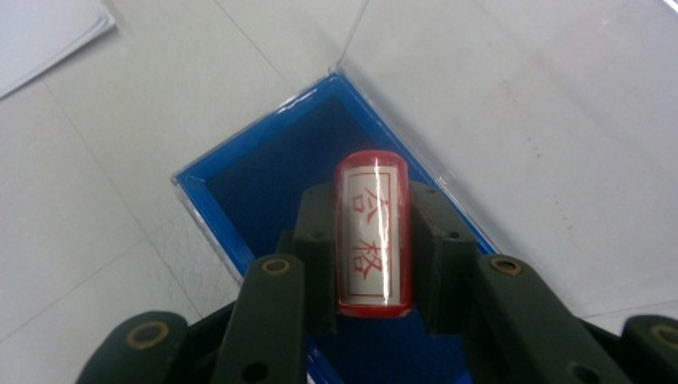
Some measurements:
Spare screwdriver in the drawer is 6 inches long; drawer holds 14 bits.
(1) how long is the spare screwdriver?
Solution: The spare screwdriver is 6 inches long.
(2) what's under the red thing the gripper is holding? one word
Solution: Box
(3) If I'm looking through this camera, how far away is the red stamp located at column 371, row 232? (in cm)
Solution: 8.8 cm
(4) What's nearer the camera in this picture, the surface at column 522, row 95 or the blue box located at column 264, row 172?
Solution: the blue box located at column 264, row 172
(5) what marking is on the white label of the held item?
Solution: Red Chinese characters inside a red border
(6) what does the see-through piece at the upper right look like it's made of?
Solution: Clear plastic
